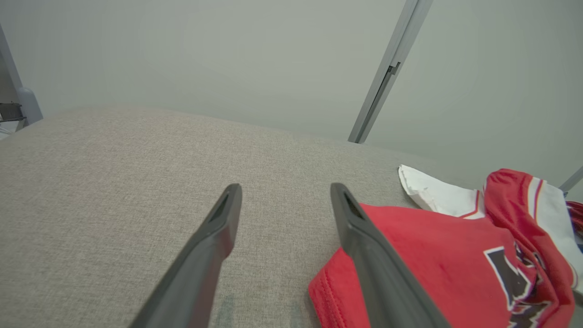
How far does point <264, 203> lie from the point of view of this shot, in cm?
22.7 cm
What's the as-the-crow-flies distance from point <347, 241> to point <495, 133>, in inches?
38.1 in
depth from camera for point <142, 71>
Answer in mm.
569 mm
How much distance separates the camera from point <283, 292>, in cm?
16.2 cm
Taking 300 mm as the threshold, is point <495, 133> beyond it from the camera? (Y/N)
Y
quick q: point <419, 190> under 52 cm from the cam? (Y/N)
Y
